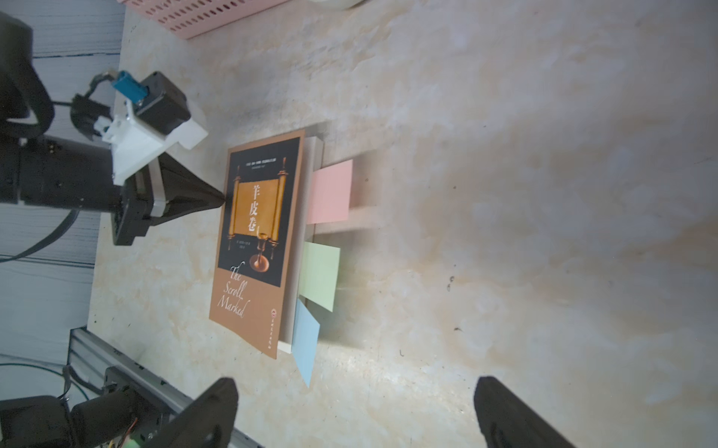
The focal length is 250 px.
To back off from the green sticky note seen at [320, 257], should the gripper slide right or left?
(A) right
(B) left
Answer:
(A) right
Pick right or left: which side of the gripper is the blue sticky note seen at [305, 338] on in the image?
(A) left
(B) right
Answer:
(A) left
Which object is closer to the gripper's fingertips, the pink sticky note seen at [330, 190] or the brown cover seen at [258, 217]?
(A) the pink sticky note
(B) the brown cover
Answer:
(A) the pink sticky note
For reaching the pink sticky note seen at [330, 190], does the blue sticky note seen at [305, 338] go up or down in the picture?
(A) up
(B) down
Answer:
(A) up
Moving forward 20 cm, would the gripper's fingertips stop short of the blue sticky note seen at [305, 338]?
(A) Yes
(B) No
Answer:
(B) No
